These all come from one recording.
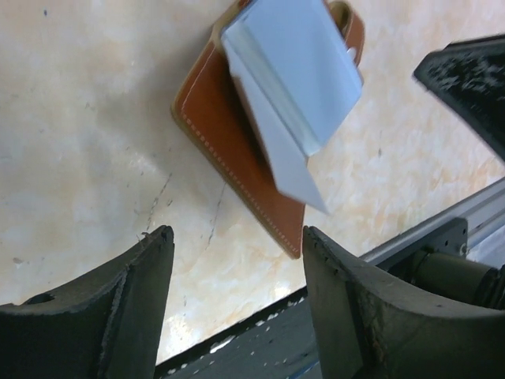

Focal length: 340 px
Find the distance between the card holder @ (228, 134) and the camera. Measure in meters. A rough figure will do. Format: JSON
{"answer_m": 0.14}
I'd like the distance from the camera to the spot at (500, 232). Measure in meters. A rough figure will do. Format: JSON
{"answer_m": 0.49}
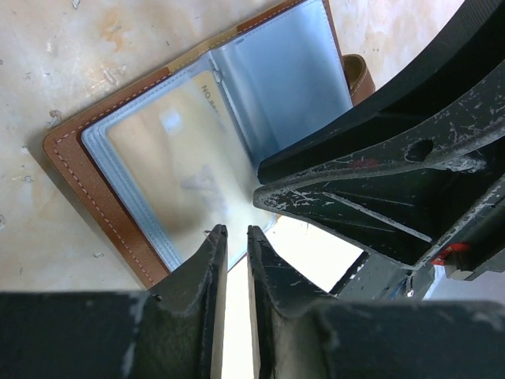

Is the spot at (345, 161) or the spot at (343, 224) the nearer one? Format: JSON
{"answer": "spot at (345, 161)"}
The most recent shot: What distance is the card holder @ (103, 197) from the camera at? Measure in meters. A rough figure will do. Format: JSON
{"answer_m": 0.13}
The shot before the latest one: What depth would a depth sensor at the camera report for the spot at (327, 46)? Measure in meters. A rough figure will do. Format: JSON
{"answer_m": 0.21}
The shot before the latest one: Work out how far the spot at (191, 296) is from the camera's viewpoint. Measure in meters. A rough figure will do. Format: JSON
{"answer_m": 0.20}
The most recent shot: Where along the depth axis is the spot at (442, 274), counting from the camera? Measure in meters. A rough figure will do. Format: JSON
{"answer_m": 0.40}
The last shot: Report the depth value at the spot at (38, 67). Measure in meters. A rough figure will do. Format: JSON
{"answer_m": 0.11}
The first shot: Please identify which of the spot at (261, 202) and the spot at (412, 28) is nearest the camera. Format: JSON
{"answer": "spot at (261, 202)"}
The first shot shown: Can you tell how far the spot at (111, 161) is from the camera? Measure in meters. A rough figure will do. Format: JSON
{"answer_m": 0.16}
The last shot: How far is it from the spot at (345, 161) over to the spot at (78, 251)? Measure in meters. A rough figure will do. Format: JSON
{"answer_m": 0.11}
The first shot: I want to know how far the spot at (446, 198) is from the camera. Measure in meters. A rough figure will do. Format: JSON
{"answer_m": 0.38}
